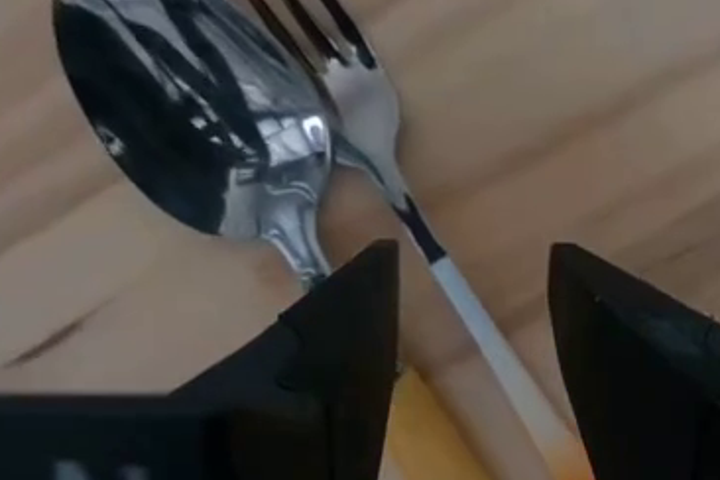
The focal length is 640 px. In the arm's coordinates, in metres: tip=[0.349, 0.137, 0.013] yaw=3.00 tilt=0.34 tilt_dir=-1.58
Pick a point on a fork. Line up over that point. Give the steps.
Fork: at (382, 160)
Going straight down, the gripper lands at: (480, 264)
Error right in the picture ≈ -0.018 m
Error up in the picture ≈ 0.020 m
Picture right, in the arm's axes = (cos(yaw), sin(yaw)) = (cos(3.00), sin(3.00)) = (-0.990, 0.141)
Picture up, in the arm's axes = (-sin(yaw), cos(yaw)) = (-0.141, -0.990)
Move = error right × picture right + error up × picture up = -0.018 × (-0.990, 0.141) + 0.020 × (-0.141, -0.990) = (0.015, -0.022) m
Target = tip + move = (0.349, 0.137) + (0.015, -0.022) = (0.364, 0.115) m
Length of the move = √(0.015² + (-0.022)²) = 0.027 m
Lined up before the move (within 0.02 m)? 0.027 ≥ 0.02, so no
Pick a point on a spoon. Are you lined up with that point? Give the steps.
Spoon: at (185, 101)
Going straight down, the gripper lands at: (480, 264)
Error right in the picture ≈ -0.052 m
Error up in the picture ≈ 0.030 m
Picture right, in the arm's axes = (cos(yaw), sin(yaw)) = (cos(3.00), sin(3.00)) = (-0.990, 0.141)
Picture up, in the arm's axes = (-sin(yaw), cos(yaw)) = (-0.141, -0.990)
Move = error right × picture right + error up × picture up = -0.052 × (-0.990, 0.141) + 0.030 × (-0.141, -0.990) = (0.047, -0.037) m
Target = tip + move = (0.349, 0.137) + (0.047, -0.037) = (0.396, 0.100) m
Length of the move = √(0.047² + (-0.037)²) = 0.060 m
Lined up (within 0.02 m)? 0.060 ≥ 0.02, so no
